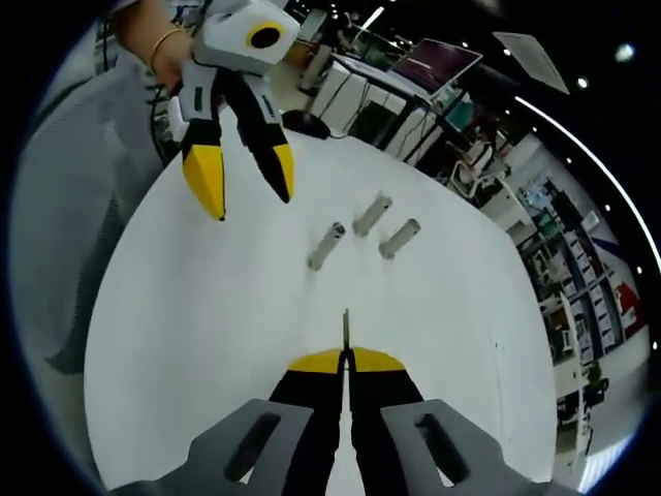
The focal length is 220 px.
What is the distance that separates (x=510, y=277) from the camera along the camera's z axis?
553mm

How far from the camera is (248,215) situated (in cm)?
23.1

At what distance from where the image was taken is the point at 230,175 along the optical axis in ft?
0.82

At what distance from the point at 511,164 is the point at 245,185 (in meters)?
6.27

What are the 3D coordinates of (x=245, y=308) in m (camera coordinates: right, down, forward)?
(-0.085, 0.050, 0.177)

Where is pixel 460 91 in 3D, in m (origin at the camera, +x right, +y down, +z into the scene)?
(1.020, -1.378, 1.286)

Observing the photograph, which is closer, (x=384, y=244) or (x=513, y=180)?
(x=384, y=244)

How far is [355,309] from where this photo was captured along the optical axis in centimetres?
23.1

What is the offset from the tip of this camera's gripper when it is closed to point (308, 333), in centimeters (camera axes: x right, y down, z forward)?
(-3.4, 1.4, 6.7)

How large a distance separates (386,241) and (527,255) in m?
4.67

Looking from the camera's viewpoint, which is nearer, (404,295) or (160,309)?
(160,309)

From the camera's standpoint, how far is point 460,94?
1226 mm

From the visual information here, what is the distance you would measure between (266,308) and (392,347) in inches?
5.61

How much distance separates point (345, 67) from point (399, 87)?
14.7 cm

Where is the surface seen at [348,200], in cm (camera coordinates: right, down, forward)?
(1.2, -7.9, 33.1)

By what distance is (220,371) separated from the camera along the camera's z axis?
0.448 feet

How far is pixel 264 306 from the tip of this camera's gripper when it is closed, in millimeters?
96

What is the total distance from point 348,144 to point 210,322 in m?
0.45

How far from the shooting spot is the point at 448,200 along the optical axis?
56.8cm

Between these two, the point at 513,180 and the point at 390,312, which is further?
the point at 513,180

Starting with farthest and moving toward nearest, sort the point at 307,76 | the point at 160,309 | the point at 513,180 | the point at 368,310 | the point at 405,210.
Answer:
the point at 513,180 → the point at 307,76 → the point at 405,210 → the point at 368,310 → the point at 160,309

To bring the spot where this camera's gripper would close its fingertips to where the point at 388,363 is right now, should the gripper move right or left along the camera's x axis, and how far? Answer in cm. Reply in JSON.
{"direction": "right", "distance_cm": 1.8}

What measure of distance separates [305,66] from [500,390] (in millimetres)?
5428

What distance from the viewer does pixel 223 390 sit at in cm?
12.9

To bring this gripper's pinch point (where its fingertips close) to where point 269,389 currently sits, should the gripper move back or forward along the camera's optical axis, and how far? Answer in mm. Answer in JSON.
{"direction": "forward", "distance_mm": 22}

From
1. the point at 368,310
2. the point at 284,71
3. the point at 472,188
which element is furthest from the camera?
the point at 284,71

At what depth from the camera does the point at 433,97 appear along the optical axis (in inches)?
17.71
